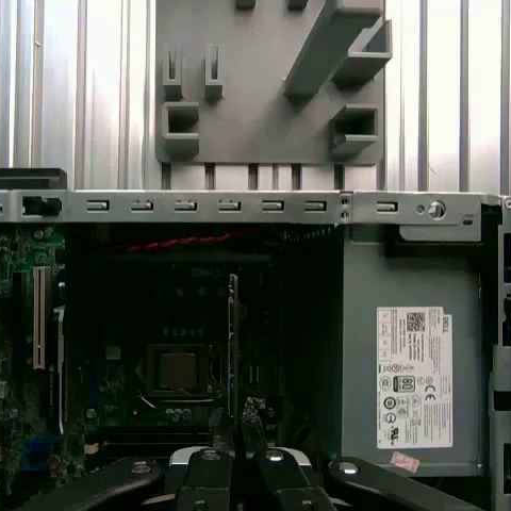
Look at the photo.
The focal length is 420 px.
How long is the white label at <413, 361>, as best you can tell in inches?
3.0in.
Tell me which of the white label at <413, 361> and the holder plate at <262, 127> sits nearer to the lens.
The white label.
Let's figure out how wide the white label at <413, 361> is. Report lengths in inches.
1.7in.
